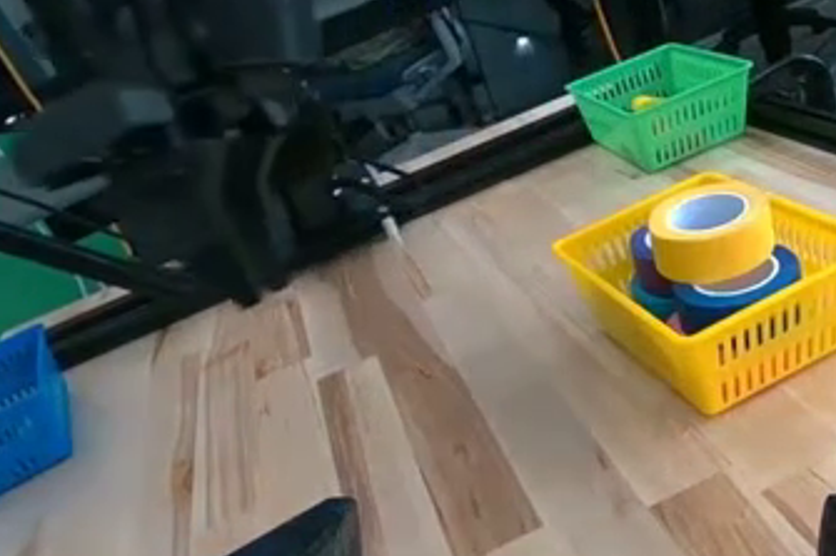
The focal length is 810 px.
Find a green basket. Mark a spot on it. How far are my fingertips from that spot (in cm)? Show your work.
Where the fingertips would meet: pixel (602, 527), depth ≈ 10.9 cm
Green basket: pixel (675, 63), depth ≈ 75.1 cm
Forward = object depth − fingertip depth = 75.1 − 10.9 = 64.2 cm
Right of the fingertips ≈ 13.0 cm
Down from the fingertips ≈ -32.2 cm
Total distance = √(forward² + right² + down²) = √(64.2² + 13.0² + (-32.2)²) = 73.0 cm
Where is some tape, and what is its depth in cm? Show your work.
Location: (714, 218)
Edges: (652, 243), (770, 223)
Apparent span = √((770 − 652)² + (243 − 223)²) = 120 px
True span ≈ 5.7 cm
Distance from the camera = focal length × true span ÷ apparent span = 810 × 5.7 ÷ 120 = 38.5 cm
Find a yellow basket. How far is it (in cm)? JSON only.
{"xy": [724, 362], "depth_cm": 37.2}
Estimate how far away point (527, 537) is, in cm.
36.7
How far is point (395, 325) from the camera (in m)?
0.585
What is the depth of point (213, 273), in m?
0.367
